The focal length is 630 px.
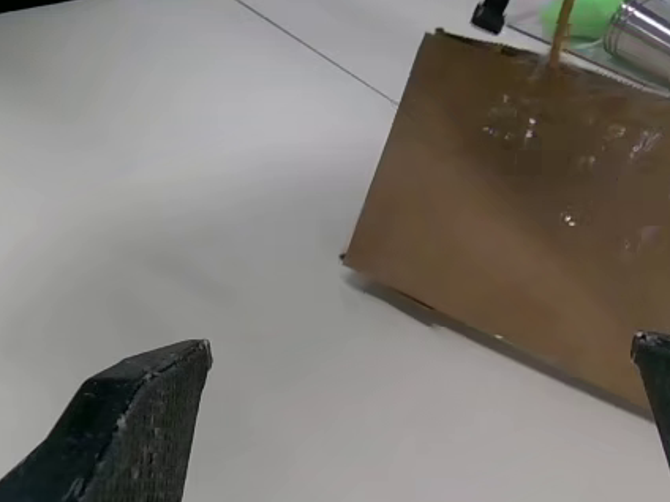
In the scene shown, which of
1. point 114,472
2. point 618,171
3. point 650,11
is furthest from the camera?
point 650,11

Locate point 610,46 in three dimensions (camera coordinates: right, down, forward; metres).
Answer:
(0.243, -0.180, 0.552)

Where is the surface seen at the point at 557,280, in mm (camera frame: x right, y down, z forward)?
(99, 13, 273)

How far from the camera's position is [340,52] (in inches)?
20.81

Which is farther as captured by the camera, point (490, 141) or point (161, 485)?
point (490, 141)

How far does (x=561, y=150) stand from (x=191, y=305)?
0.183 meters

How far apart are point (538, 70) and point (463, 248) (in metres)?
0.083

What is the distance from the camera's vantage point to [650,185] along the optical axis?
256 millimetres

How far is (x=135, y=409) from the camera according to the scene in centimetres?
7.3

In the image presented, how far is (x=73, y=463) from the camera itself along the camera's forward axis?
0.063 m

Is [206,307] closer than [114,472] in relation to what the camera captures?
No

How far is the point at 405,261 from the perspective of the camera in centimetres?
30.0

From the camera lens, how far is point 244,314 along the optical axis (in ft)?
0.985

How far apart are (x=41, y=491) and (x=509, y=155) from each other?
0.249m

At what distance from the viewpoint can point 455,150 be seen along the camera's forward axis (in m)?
0.285

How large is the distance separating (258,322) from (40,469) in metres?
0.235

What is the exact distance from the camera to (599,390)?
27.5 cm

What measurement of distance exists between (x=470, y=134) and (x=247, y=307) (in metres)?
0.132

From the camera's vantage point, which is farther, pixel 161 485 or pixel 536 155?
pixel 536 155

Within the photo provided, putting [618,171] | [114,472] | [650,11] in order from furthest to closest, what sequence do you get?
[650,11] > [618,171] > [114,472]

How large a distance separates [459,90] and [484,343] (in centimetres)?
11.8

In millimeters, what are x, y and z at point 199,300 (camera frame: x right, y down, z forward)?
(-66, 25, 305)

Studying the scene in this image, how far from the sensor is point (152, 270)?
0.317 m
